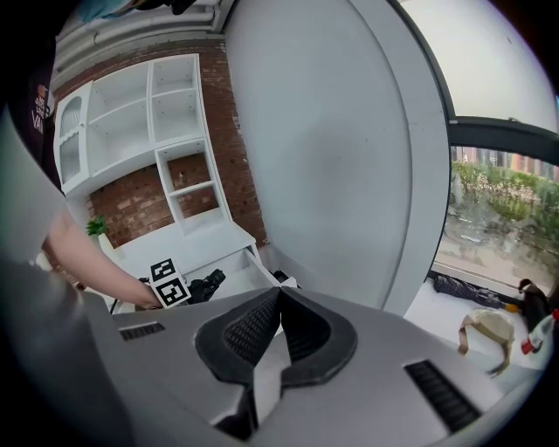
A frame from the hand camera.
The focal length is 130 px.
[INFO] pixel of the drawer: (249, 271)
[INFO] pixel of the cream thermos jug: not in frame
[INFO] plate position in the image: not found
